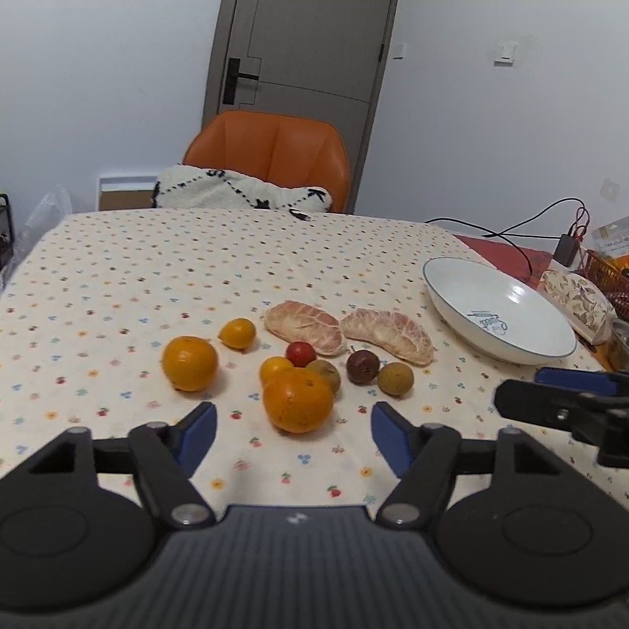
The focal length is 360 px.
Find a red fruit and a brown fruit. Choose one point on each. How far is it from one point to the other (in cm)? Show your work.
Red fruit: pixel (301, 352), depth ≈ 25.6 cm
Brown fruit: pixel (363, 366), depth ≈ 25.9 cm
Offset in the image plane ≈ 4.6 cm
Depth offset = 25.9 − 25.6 = 0.3 cm
Distance = √(offset in the image plane² + depth offset²) = √(4.6² + 0.3²) = 4.6 cm
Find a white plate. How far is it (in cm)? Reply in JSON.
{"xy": [492, 308], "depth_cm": 40.5}
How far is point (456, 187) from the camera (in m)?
1.204
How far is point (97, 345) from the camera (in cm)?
25.0
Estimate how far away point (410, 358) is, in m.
0.296
